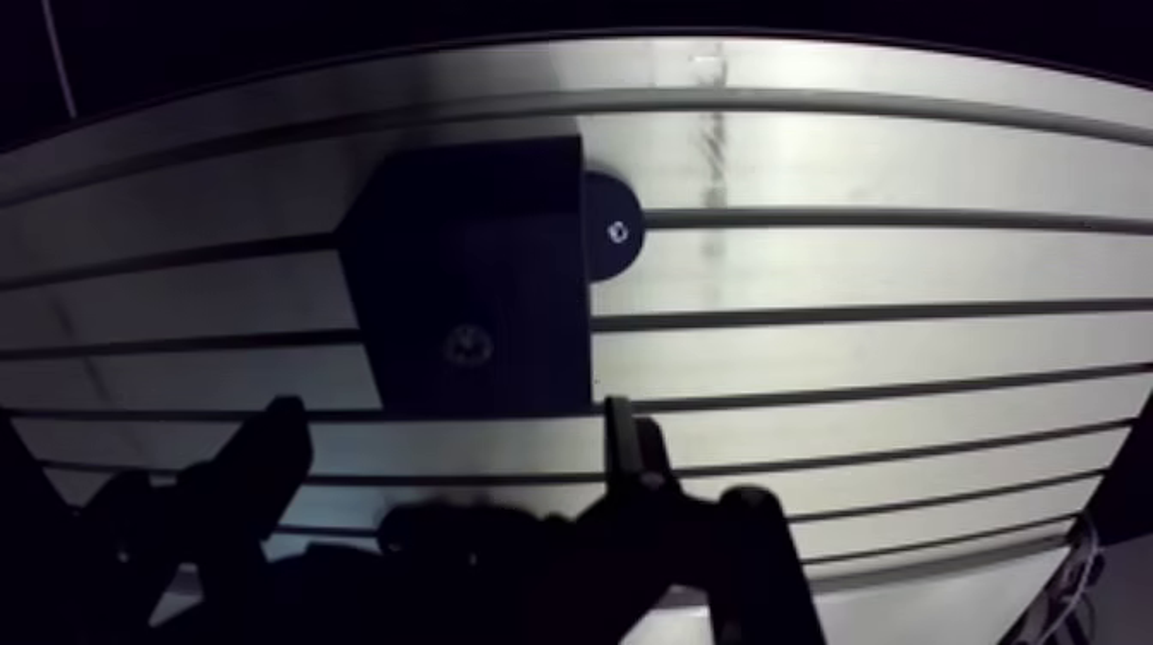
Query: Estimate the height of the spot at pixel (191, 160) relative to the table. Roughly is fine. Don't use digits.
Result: zero centimetres
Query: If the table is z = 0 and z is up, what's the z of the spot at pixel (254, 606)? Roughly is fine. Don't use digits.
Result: twenty centimetres
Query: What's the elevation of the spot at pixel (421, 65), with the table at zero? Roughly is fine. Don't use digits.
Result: zero centimetres
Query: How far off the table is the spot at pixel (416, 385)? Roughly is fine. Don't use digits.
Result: seven centimetres
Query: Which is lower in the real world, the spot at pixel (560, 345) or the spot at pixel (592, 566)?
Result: the spot at pixel (560, 345)
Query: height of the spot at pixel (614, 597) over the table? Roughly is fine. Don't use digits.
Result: eighteen centimetres
